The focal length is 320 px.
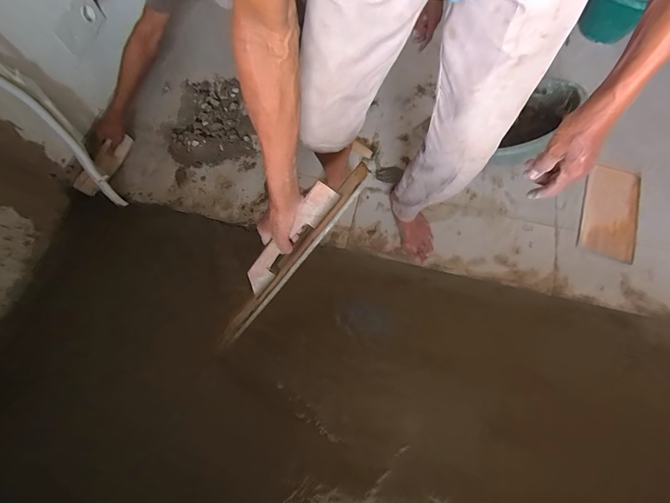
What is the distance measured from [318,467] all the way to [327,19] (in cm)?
89.2

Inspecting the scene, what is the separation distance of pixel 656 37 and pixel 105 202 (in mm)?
1289

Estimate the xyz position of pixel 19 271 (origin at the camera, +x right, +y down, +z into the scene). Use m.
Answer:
(-0.876, 0.057, 0.882)

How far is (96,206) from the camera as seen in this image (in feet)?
3.336

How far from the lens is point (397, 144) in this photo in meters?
1.087

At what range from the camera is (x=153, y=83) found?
3.831 ft

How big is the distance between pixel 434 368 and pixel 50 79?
1.344m

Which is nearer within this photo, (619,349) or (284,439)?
(284,439)

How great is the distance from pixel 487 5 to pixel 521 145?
56.8 cm

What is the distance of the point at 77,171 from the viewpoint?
101.1cm

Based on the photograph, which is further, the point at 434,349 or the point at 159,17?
the point at 159,17

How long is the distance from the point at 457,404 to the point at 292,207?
66.9 centimetres

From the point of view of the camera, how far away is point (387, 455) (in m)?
0.769

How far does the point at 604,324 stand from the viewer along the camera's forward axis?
866 mm

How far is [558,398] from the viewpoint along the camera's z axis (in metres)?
0.853

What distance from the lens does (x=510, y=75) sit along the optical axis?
43.8cm

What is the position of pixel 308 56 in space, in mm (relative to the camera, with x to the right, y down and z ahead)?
(-41, -304, 495)

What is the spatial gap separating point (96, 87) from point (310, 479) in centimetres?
128.6

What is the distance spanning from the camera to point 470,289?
0.897 metres

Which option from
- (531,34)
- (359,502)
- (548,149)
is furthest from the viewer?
(359,502)

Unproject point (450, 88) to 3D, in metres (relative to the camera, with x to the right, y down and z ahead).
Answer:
(0.187, -0.264, 0.514)

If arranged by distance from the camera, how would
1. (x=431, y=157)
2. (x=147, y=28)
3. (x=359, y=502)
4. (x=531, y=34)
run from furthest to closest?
1. (x=147, y=28)
2. (x=359, y=502)
3. (x=431, y=157)
4. (x=531, y=34)
